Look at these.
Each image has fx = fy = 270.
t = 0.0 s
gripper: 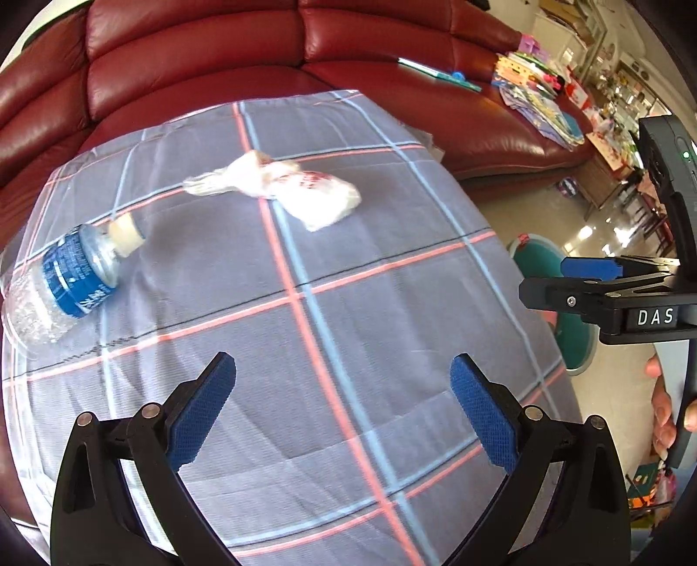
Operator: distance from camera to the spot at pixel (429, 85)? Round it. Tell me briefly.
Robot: Estimated at 62 cm.
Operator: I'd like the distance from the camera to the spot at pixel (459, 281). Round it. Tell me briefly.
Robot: 22 cm, roughly.
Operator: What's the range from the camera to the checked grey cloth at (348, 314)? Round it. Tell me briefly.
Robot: About 19 cm from the camera.
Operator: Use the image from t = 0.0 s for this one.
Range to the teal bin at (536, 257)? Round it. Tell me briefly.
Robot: 37 cm from the camera.
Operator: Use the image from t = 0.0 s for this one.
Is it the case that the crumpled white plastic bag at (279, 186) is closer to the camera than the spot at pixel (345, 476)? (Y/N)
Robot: N
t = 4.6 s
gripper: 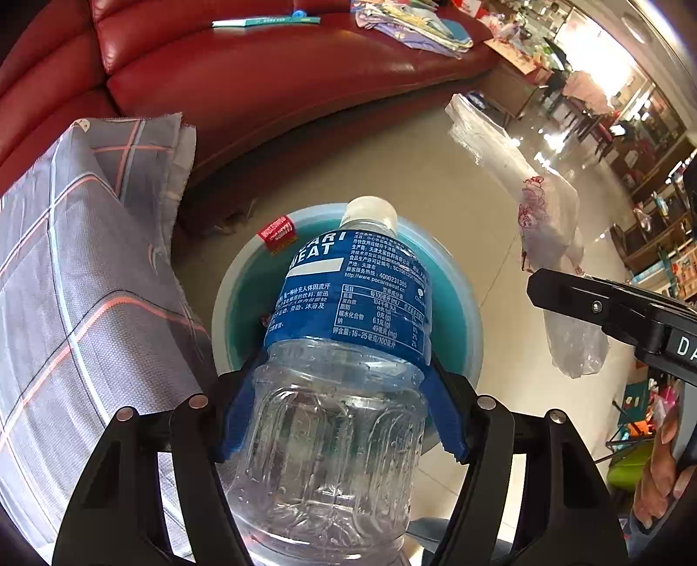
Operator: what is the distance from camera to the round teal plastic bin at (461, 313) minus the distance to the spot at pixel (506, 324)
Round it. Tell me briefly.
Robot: Close to -49 cm.
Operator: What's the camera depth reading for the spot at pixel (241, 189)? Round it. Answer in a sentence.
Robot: The camera is 52 cm from the spot at pixel (241, 189).
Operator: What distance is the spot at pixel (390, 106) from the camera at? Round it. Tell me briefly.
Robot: About 66 cm.
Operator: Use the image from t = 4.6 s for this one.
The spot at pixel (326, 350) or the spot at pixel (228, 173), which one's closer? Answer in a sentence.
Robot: The spot at pixel (326, 350) is nearer the lens.
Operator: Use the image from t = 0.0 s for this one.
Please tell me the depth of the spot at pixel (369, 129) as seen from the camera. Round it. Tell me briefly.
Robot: Maybe 31 cm.
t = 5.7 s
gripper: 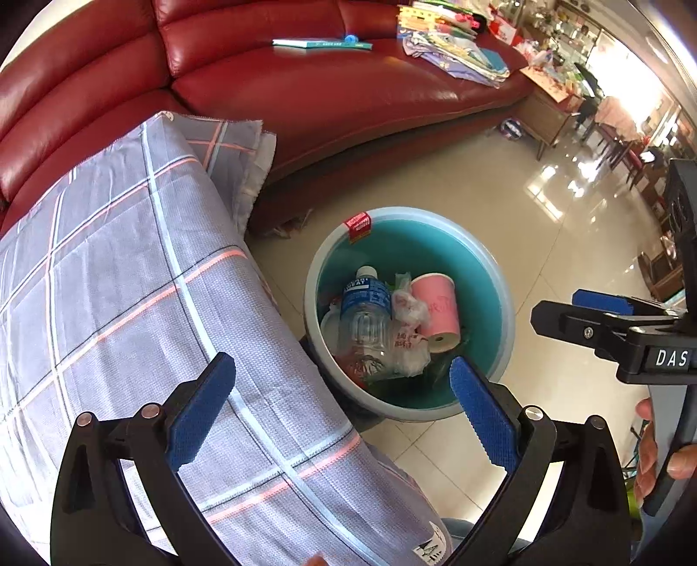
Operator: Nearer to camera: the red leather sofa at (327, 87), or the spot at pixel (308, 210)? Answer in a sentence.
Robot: That would be the red leather sofa at (327, 87).
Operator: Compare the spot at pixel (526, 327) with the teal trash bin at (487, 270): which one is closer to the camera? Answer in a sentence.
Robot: The teal trash bin at (487, 270) is closer.
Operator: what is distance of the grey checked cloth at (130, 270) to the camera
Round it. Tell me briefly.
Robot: About 18 cm.
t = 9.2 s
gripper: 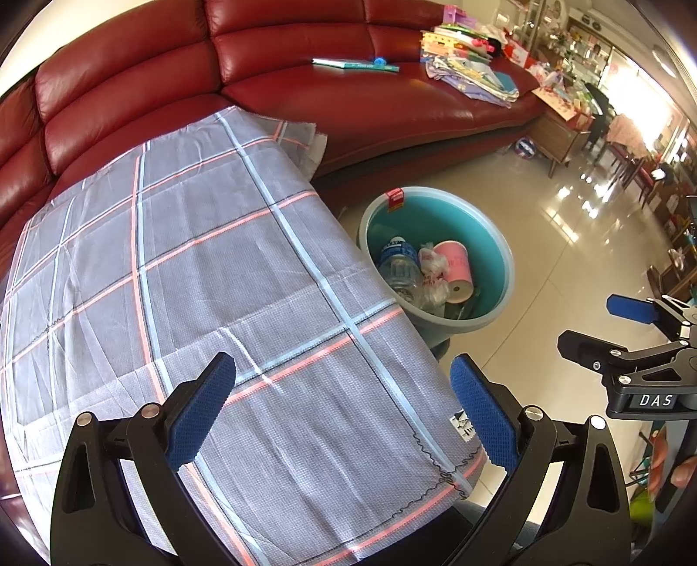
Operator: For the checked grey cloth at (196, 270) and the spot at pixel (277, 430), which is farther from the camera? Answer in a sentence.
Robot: The more distant is the checked grey cloth at (196, 270).
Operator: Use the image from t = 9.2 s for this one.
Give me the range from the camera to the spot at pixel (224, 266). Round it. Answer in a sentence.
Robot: The camera is 24 cm from the spot at pixel (224, 266).
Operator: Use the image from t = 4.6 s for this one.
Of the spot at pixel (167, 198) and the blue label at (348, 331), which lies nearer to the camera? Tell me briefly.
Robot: The blue label at (348, 331), I think.
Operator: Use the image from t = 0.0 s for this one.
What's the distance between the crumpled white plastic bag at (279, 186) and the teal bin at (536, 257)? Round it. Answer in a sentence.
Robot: That's roughly 43 cm.
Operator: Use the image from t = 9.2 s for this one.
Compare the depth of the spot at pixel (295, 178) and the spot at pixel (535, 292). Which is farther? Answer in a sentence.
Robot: The spot at pixel (535, 292) is further.
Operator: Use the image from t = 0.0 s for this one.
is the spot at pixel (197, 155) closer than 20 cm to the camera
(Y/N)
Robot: N
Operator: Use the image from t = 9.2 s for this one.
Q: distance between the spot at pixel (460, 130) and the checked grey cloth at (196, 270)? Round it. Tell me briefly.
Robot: Around 90 cm, point to point.
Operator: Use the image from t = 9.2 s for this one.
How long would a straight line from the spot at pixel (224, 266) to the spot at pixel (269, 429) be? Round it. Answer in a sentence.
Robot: My estimate is 15 cm.
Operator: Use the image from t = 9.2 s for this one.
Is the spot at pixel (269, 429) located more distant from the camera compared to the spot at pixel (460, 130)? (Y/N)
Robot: N
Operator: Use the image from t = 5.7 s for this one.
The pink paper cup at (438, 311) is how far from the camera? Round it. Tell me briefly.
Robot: Estimated at 30 cm.
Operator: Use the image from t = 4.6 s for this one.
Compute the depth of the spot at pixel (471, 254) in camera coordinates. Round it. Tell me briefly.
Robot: 80 cm from the camera.
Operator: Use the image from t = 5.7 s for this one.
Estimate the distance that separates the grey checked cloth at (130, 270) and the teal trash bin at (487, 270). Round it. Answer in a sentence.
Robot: My estimate is 37 cm.
